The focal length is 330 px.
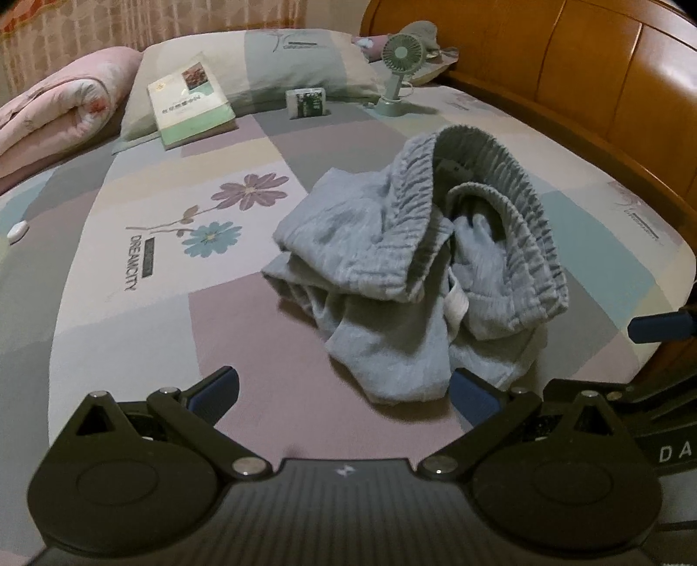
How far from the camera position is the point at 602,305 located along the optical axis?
29.5 centimetres

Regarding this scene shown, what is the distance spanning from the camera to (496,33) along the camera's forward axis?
69.9 cm

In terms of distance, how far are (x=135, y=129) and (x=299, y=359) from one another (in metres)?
0.741

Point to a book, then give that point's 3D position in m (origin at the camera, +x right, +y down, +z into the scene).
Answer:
[190, 105], at (-0.347, -0.420, 0.572)

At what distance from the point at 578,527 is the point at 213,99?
2.618 ft

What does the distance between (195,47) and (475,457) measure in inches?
36.83

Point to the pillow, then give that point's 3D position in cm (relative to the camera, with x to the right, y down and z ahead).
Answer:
(296,61), at (-12.1, -56.7, 63.9)

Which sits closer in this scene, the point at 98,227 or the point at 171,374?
the point at 171,374

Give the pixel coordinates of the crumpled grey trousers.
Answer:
(418, 270)

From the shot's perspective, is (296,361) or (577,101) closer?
(296,361)

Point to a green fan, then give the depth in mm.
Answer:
[399,72], 596 mm

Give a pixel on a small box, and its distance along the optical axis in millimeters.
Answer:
[307,102], 606 millimeters

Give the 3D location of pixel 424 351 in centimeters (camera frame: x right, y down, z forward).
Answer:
(5.0, 3.7, 20.4)

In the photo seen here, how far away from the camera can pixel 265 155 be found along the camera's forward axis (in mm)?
503

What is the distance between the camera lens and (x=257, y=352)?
0.256m

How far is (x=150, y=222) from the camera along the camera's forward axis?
14.90 inches

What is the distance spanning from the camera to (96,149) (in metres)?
0.619

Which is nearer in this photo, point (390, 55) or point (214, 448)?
point (214, 448)

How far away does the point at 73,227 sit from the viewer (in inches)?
14.91

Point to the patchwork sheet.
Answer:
(131, 331)

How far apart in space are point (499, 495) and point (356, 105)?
80.7 cm

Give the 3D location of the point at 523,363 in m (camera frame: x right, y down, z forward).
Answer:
(0.122, 0.048, 0.197)

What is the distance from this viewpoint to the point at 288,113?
2.153 feet
